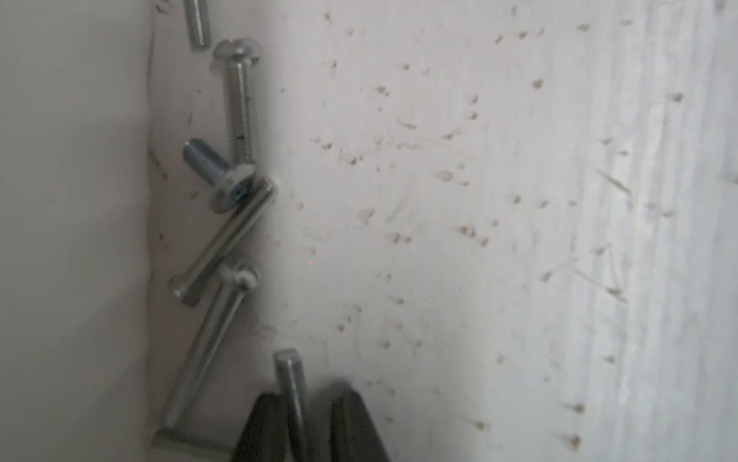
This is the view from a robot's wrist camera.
distance from camera to the desk located at <573, 116> (centimetres): 8.6
distance from camera to point <335, 442> (centimetres): 9.4
distance from camera to point <679, 65> (centimetres): 8.3
distance from camera to point <472, 86> (centimetres): 8.6
distance from camera to point <362, 24> (centimetres): 8.5
distance from camera to point <662, 168> (centimetres): 8.7
